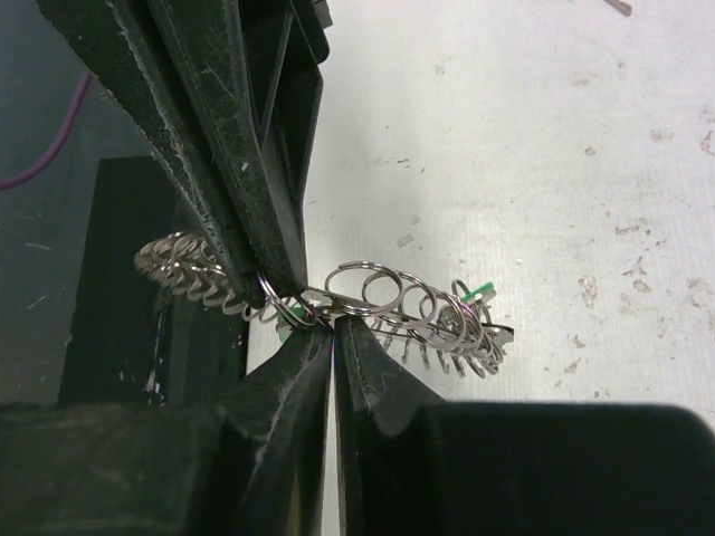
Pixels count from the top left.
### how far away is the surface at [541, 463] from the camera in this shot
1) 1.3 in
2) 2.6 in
1

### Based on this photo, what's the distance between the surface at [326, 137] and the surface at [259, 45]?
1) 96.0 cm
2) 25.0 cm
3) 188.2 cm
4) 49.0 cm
2

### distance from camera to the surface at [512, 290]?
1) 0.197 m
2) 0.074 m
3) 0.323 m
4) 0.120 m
3

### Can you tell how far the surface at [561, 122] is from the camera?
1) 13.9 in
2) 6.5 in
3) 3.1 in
1

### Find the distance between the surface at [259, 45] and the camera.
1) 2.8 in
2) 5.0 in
2

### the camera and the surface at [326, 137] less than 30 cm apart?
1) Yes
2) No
2

